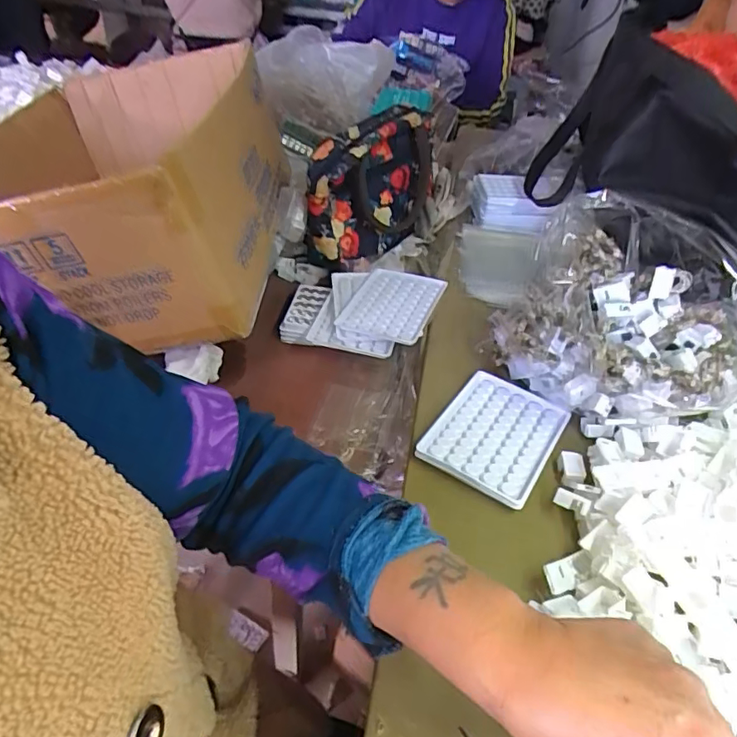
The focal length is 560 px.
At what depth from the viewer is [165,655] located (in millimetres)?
282

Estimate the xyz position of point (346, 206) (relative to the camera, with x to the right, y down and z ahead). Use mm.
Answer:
(-27, -196, 674)

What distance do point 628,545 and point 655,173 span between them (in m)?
0.474

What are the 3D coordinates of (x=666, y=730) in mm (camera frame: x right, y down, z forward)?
(125, 153, 235)

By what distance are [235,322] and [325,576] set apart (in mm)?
278

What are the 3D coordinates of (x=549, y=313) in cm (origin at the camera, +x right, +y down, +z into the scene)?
(16.3, -5.0, 50.2)

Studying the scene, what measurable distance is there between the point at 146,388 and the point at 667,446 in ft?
1.274

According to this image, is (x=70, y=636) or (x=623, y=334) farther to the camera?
(x=623, y=334)

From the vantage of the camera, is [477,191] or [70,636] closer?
[70,636]

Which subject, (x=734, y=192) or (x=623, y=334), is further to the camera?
(x=734, y=192)

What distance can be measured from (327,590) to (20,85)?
1006mm

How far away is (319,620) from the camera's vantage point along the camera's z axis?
1.084 m

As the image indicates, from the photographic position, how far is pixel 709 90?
2.000 ft

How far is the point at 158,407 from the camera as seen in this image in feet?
0.996

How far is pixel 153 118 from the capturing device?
0.765 metres

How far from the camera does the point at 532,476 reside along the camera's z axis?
0.448m

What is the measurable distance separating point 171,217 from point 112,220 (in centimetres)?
4.8

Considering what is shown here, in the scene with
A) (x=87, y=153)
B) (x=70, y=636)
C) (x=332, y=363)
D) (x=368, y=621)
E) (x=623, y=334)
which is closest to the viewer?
(x=70, y=636)

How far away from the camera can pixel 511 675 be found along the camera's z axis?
0.254m

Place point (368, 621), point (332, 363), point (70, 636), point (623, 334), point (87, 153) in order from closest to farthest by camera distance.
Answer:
point (70, 636), point (368, 621), point (623, 334), point (332, 363), point (87, 153)

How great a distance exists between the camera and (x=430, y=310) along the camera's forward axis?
61.9 centimetres

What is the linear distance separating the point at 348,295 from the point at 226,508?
0.363 m

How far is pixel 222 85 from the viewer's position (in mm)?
716
